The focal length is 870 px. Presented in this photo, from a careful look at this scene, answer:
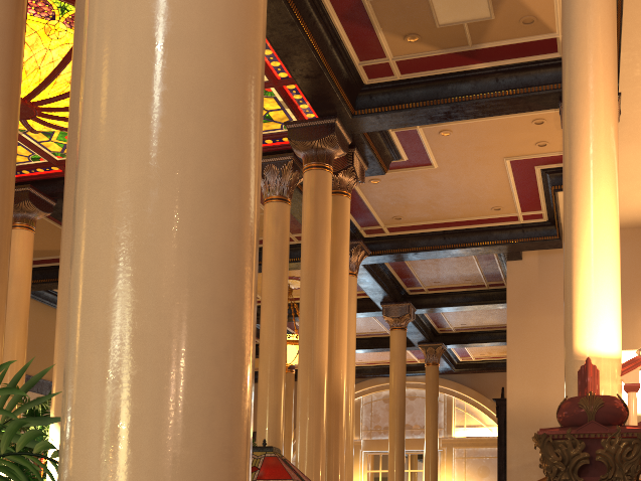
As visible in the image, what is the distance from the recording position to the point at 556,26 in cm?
961

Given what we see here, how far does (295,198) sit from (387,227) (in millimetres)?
2549

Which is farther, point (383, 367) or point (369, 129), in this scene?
point (383, 367)

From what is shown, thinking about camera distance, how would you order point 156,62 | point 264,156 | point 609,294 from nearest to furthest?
point 156,62
point 609,294
point 264,156

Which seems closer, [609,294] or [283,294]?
[609,294]

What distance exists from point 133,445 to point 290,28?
26.6ft

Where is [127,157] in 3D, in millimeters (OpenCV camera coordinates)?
(-340, -139, 1608)

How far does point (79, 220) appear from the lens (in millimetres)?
1636

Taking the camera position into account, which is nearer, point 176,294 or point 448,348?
point 176,294

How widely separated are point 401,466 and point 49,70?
1116 cm

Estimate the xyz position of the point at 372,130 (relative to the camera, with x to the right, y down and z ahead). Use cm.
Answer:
(62, -130, 1120)

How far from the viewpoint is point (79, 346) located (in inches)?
60.7

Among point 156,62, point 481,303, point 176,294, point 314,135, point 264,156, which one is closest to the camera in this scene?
point 176,294

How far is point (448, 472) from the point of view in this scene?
84.3 ft

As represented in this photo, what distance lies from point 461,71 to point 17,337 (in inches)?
275

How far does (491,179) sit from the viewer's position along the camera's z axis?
13.3 meters

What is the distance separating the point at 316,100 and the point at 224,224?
355 inches

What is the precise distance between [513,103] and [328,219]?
247cm

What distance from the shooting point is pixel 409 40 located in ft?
32.6

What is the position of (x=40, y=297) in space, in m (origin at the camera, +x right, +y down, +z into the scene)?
(-5.96, 1.23, 19.03)

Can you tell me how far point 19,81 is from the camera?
659 cm

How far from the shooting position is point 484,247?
15.2 m

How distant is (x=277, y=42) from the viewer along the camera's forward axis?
943 cm
